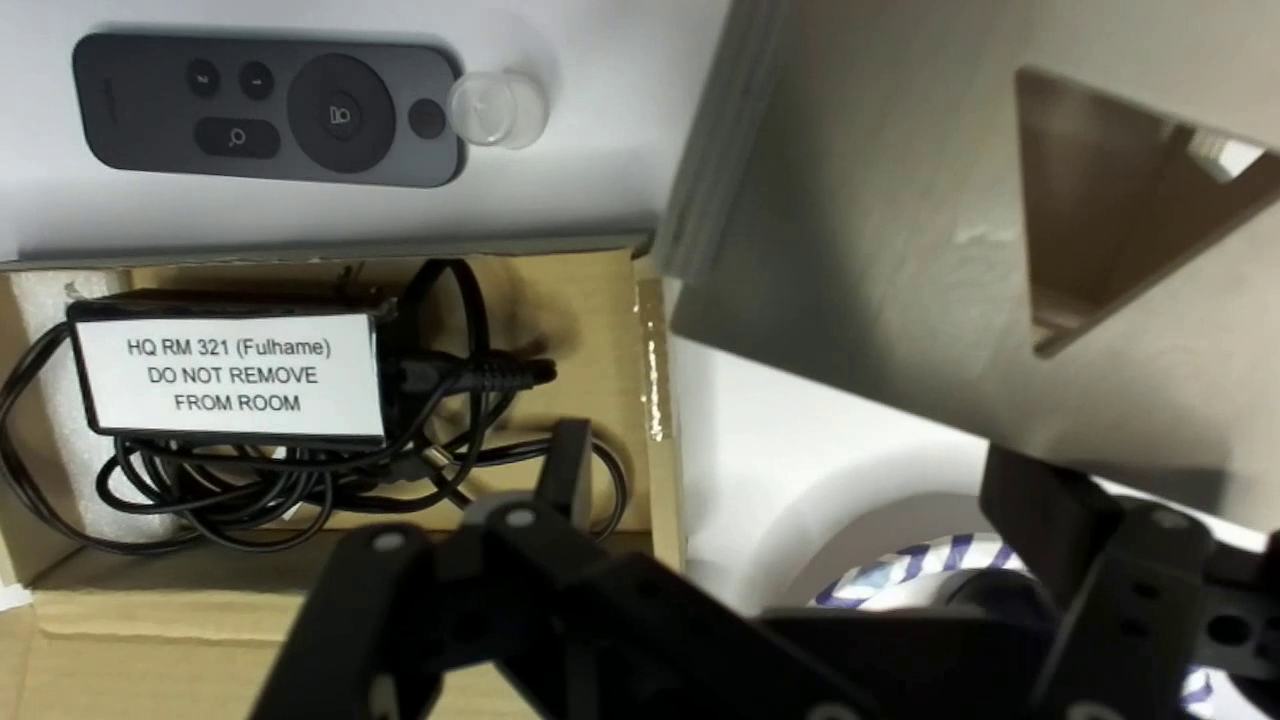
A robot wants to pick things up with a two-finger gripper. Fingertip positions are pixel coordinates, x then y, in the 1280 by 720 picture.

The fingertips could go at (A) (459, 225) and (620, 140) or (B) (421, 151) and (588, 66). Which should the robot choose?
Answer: B

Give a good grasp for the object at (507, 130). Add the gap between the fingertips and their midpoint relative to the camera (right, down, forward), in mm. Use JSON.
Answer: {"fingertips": [[497, 38], [510, 181]], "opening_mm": 44, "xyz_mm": [-46, -82, 239]}

